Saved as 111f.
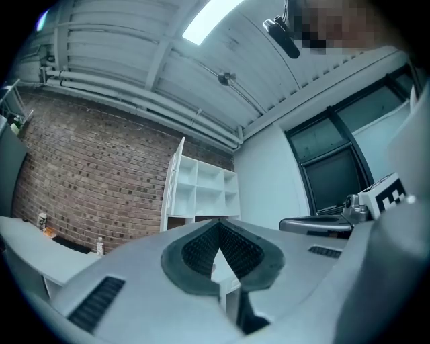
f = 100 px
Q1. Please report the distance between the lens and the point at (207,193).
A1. approximately 1.38 meters

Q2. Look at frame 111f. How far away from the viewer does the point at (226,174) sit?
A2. approximately 1.53 meters

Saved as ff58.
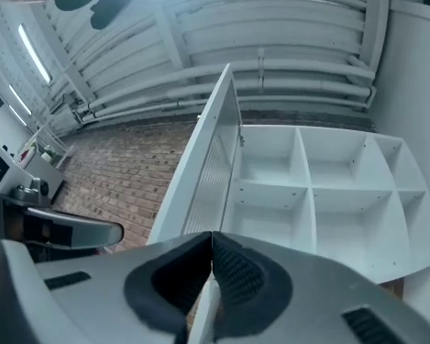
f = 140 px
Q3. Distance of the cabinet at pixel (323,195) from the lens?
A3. approximately 0.44 meters

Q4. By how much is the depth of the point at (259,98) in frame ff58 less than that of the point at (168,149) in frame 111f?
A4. 0.26 meters

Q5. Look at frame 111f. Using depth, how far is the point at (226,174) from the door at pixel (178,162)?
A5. approximately 0.91 meters

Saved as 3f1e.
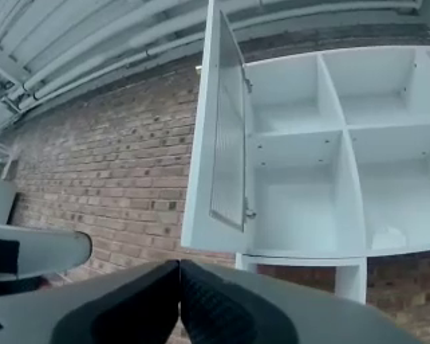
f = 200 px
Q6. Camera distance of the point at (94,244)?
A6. approximately 0.94 meters

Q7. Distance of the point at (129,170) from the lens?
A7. approximately 1.07 meters

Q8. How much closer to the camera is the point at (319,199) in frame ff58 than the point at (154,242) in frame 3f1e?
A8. 0.40 meters

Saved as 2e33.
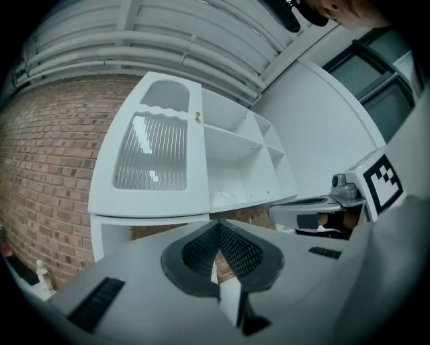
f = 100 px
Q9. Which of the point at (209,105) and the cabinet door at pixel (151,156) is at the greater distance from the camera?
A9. the point at (209,105)

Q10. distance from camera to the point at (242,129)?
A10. approximately 0.73 meters

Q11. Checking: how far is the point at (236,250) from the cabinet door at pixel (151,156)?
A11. approximately 0.27 meters

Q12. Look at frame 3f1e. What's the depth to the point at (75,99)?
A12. approximately 1.67 meters

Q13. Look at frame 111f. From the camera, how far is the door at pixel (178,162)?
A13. approximately 0.74 meters

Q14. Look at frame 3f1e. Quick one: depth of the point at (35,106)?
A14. approximately 2.07 meters

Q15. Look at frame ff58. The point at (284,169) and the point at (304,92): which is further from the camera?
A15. the point at (304,92)

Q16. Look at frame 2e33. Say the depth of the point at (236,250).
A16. approximately 0.08 meters

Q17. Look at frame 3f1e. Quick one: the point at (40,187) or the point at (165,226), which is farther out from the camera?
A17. the point at (40,187)

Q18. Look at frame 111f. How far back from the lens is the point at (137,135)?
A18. approximately 1.10 meters

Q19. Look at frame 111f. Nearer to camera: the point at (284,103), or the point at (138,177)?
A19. the point at (138,177)

